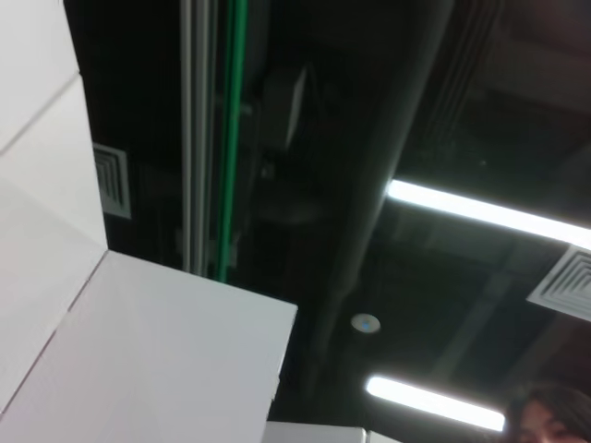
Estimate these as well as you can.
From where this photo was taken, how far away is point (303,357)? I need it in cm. Approx. 358.5 centimetres
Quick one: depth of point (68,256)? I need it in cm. Approx. 91.2 centimetres
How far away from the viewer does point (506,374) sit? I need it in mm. Approx. 3271 millimetres
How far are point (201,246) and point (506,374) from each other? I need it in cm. Approx. 192.4 centimetres
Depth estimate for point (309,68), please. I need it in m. Approx. 1.926 metres
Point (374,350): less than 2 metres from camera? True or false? False
